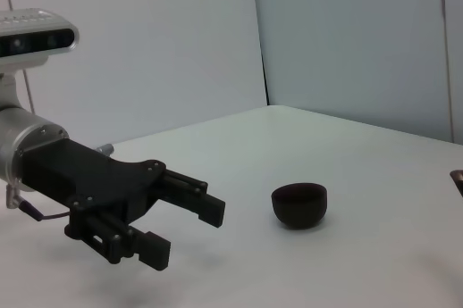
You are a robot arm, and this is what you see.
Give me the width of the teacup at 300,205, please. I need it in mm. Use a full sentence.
The width of the teacup at 300,205 is 48 millimetres.

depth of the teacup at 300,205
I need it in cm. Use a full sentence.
Measured from the camera, the teacup at 300,205 is 46.9 centimetres away.

